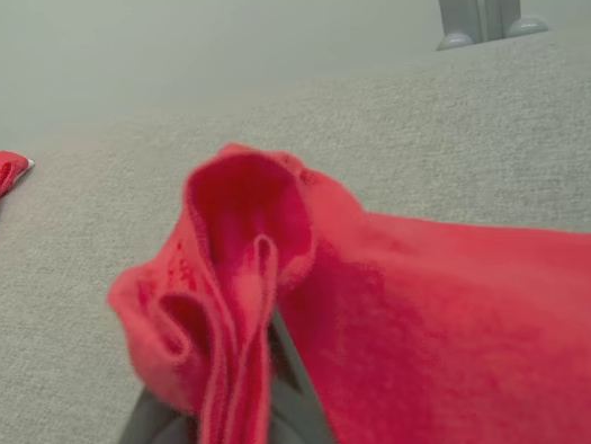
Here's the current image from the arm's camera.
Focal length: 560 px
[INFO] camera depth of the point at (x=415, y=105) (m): 0.32
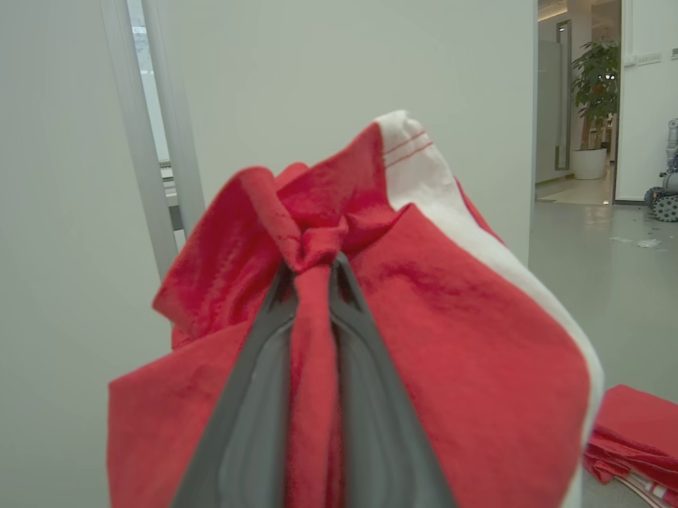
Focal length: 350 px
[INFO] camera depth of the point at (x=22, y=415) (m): 0.40
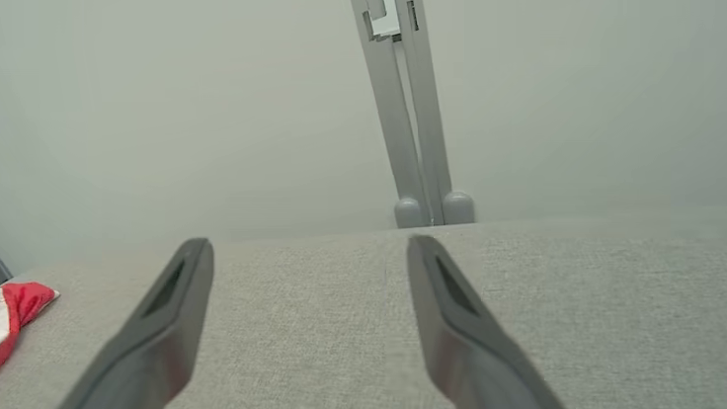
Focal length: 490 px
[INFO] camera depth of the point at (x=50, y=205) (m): 0.89
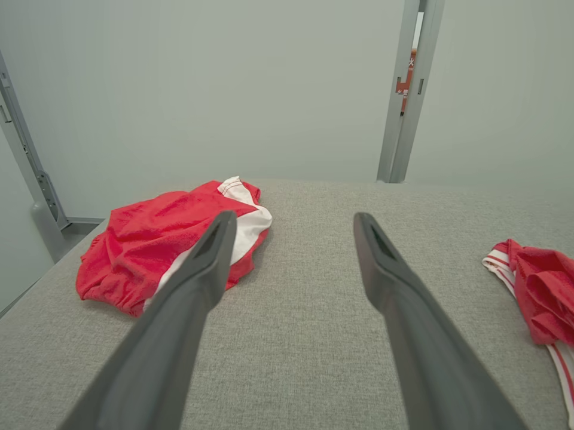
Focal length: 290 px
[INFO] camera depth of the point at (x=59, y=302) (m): 0.27
